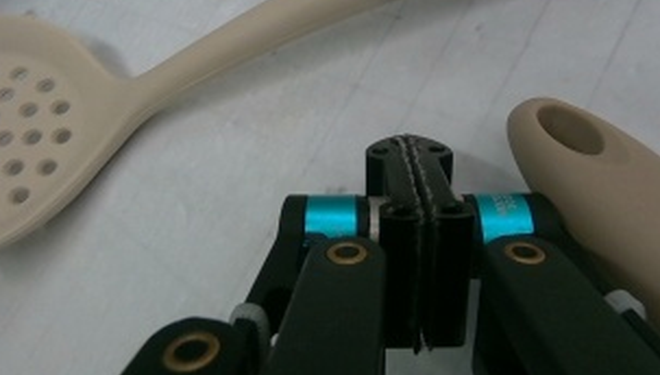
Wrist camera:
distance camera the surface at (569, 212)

7.1 cm

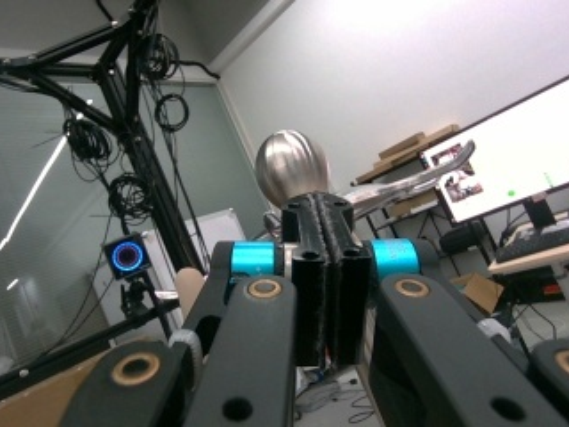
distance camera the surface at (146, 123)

156.0 cm

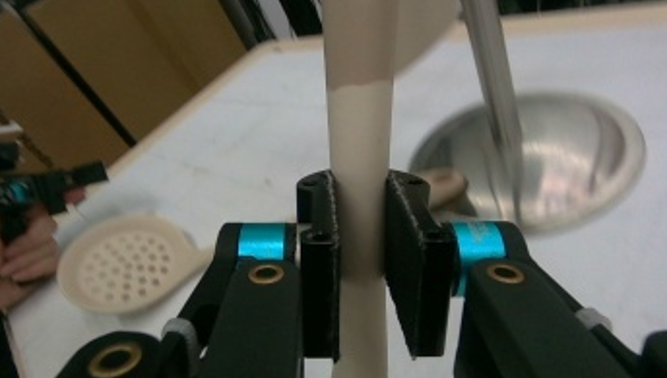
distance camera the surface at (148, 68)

185.5 cm

